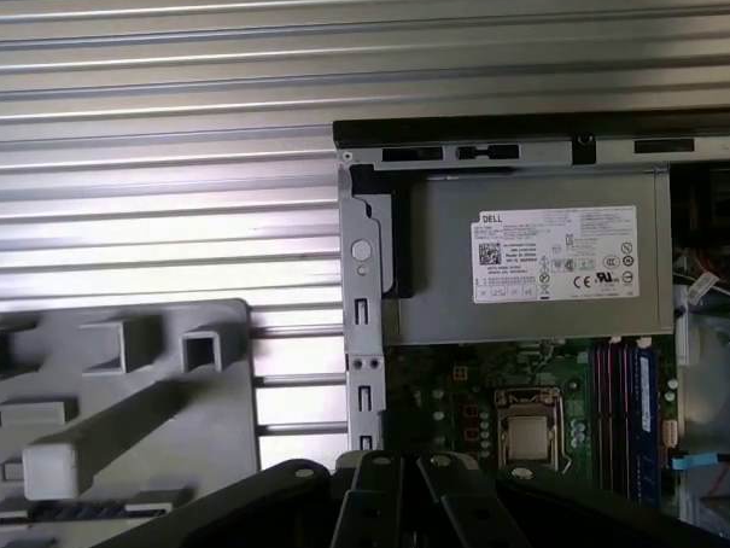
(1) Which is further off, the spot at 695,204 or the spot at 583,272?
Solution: The spot at 695,204.
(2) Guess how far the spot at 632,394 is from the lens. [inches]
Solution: Roughly 14.0in.
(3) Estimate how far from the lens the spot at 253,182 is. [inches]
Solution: Roughly 14.8in.
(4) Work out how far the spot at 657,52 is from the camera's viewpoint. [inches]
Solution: Roughly 14.5in.
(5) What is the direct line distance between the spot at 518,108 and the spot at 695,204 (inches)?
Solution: Roughly 5.7in.
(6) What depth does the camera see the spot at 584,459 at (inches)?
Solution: Roughly 14.4in.
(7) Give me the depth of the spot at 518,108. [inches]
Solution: Roughly 14.6in.
